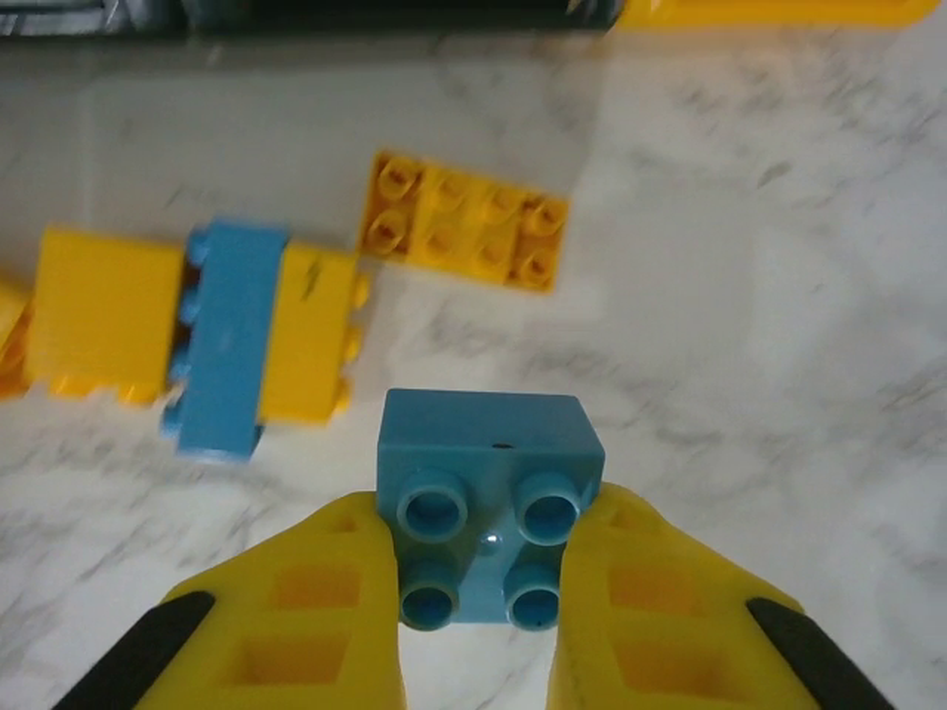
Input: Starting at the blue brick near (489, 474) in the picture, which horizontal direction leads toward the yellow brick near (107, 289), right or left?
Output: left
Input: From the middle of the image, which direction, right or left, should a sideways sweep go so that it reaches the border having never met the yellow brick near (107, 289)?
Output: right
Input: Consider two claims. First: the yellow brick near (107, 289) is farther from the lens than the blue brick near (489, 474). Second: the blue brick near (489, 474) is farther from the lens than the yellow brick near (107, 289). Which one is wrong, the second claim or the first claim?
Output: the second claim
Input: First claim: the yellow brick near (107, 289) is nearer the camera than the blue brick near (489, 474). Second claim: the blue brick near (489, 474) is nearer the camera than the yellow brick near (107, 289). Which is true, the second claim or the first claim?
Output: the second claim
